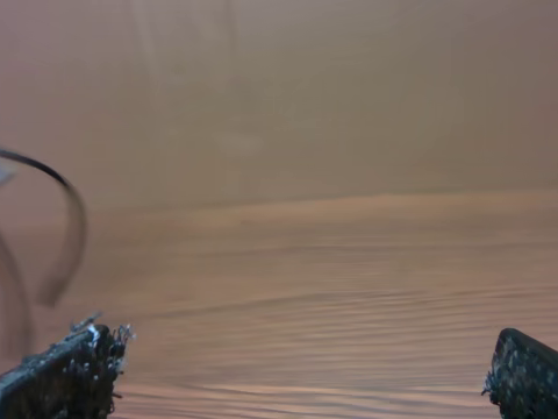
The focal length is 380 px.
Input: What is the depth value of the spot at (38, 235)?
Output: 26.8 in
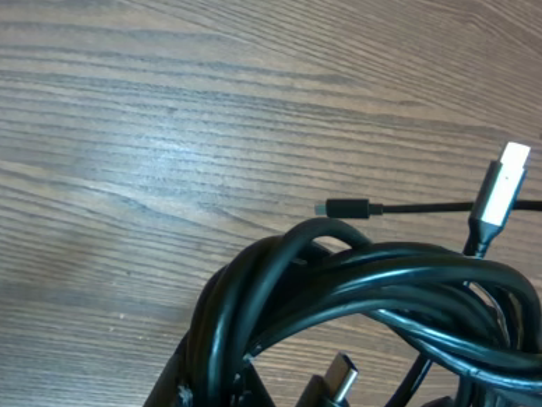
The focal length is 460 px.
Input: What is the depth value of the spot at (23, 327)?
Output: 10.5 in
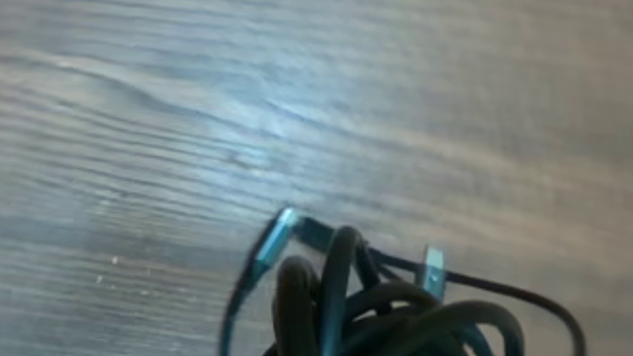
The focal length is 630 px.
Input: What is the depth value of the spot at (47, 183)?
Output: 10.7 in
